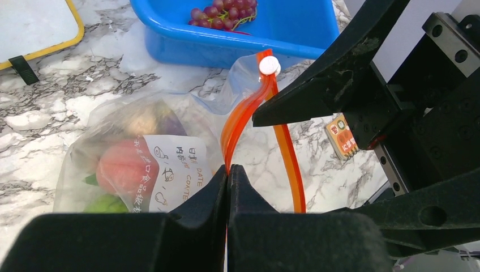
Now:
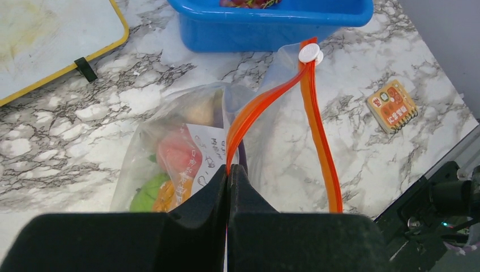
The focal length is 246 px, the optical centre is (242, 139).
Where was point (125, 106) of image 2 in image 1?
[73, 115]
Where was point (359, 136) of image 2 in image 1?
[315, 162]
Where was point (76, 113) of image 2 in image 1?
[7, 119]
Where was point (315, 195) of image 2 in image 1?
hidden
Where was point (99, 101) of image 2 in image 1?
[39, 108]
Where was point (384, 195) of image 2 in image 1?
hidden
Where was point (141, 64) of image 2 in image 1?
[96, 68]
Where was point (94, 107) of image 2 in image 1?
[31, 115]
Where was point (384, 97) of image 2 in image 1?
[341, 125]
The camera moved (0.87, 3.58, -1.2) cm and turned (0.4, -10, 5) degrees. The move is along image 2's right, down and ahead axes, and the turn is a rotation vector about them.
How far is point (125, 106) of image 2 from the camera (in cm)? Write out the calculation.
In image 1: (73, 115)
Lens distortion: small
Corrected for the turn = (73, 115) rotated by (-0.4, 10, -5) degrees = (129, 131)
Parallax in y = 131 − 106 = 25 px
Pixels from centre = 131 − 139 = -8 px
Depth = (focal length × move down − pixels from centre × move ahead) ÷ parallax = (246 × 3.58 − (-8) × (-1.2)) ÷ 25 = (880.68 − 9.6) ÷ 25 = 871.08 ÷ 25 = 34.8 cm
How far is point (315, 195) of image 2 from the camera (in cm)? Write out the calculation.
In image 1: hidden, so can't triangulate
Estimated depth ≈ 40.2 cm
